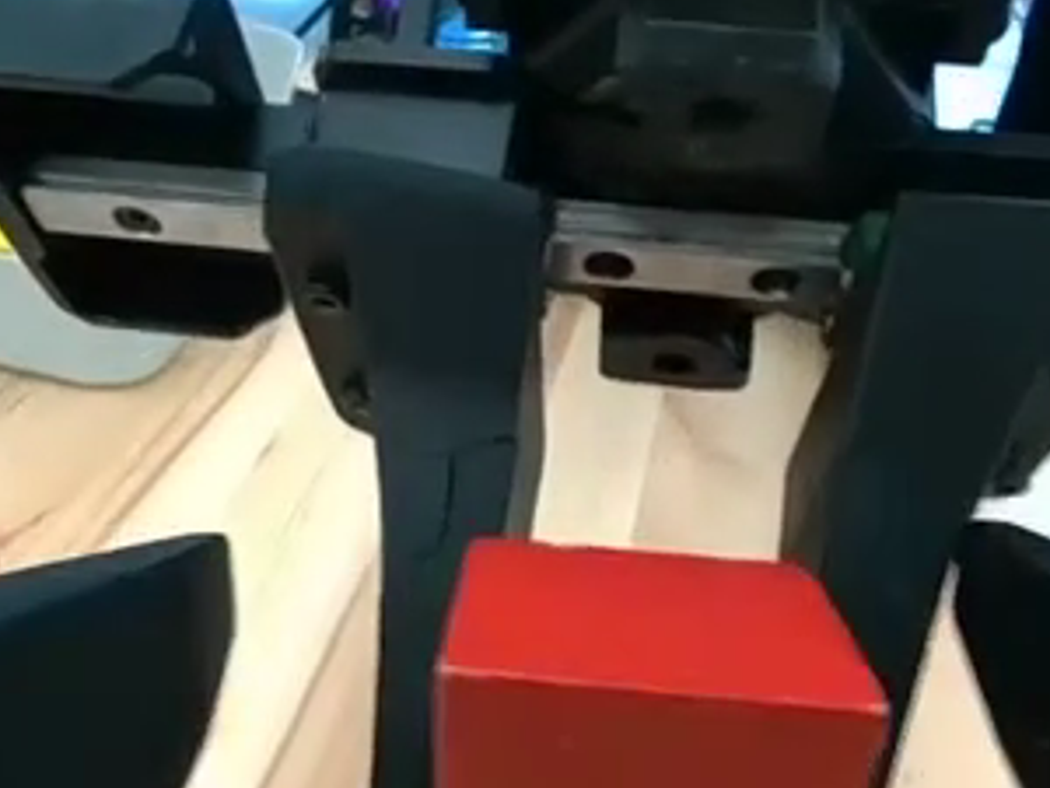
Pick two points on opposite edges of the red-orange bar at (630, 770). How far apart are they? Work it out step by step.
True size ≈ 3.0 cm
Endpoints: (439, 770), (869, 770)
Apparent size = 869 − 439 = 430 px
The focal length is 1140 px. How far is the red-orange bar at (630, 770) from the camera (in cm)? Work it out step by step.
Depth = focal length × true size / apparent size = 1140 × 3.0 / 430 = 8.0 cm
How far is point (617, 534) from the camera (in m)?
0.402
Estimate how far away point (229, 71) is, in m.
0.131
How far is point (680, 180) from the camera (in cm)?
13.2
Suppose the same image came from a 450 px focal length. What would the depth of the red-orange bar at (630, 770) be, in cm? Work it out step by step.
Depth = focal length × true size / apparent size = 450 × 3.0 / 430 = 3.1 cm
